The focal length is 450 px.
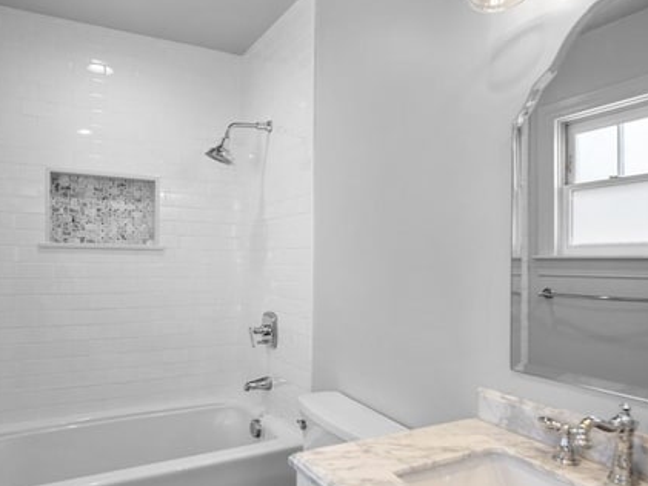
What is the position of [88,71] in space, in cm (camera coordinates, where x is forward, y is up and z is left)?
(246, 96, 133)

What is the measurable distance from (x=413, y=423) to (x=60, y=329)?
1933 mm

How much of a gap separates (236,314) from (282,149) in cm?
110

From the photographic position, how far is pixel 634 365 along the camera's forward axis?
987 millimetres

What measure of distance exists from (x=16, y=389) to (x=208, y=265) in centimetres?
124

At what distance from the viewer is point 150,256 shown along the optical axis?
2590 millimetres

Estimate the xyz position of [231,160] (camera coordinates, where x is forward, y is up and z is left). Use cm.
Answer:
(275, 50, 58)

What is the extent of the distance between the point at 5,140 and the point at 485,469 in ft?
8.54

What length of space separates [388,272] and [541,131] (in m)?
0.68

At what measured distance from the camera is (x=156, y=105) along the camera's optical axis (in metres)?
2.65

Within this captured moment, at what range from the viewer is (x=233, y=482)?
6.00 ft

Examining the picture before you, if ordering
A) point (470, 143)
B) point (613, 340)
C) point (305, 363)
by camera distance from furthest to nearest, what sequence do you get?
point (305, 363) → point (470, 143) → point (613, 340)

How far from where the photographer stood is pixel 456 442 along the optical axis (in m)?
1.08

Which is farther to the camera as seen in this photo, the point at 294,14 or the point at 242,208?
the point at 242,208

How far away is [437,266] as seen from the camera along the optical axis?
1.46 metres

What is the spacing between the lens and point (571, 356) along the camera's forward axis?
1.10 metres

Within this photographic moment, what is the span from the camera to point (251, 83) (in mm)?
2810

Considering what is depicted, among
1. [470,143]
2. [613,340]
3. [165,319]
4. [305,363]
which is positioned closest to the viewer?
[613,340]

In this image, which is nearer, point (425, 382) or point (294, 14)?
point (425, 382)

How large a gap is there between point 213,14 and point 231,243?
130 cm

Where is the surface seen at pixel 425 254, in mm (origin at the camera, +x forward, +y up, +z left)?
(1510, -42, -328)

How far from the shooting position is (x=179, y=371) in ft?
8.66

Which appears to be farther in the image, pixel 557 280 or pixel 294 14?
pixel 294 14
